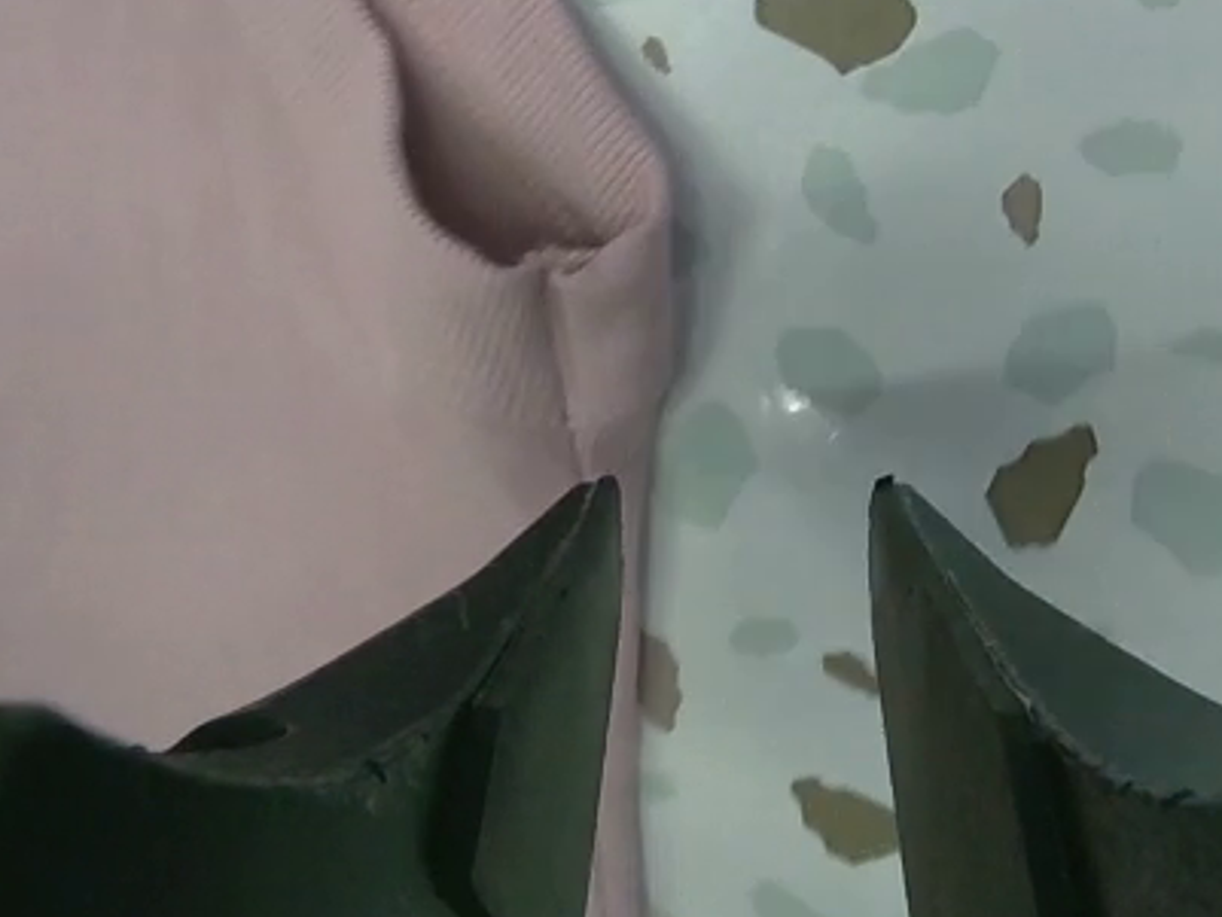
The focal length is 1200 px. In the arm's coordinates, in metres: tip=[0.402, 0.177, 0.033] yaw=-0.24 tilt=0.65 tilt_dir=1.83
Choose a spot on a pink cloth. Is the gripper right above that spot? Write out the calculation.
Pink cloth: at (169, 376)
Spot straight below the gripper: (806, 438)
Gap right in the picture ≈ -0.117 m
Gap up in the picture ≈ -0.004 m
Picture right, in the arm's axes = (cos(yaw), sin(yaw)) = (cos(-0.24), sin(-0.24)) = (0.971, -0.238)
Picture up, in the arm's axes = (-sin(yaw), cos(yaw)) = (0.238, 0.971)
Move = gap right × picture right + gap up × picture up = -0.117 × (0.971, -0.238) + (-0.004) × (0.238, 0.971) = (-0.115, 0.024) m
New position = tip + move = (0.402, 0.177) + (-0.115, 0.024) = (0.287, 0.201) m
Length of the move = √((-0.115)² + 0.024²) = 0.117 m
Lined up (within 0.02 m)? 0.117 ≥ 0.02, so no
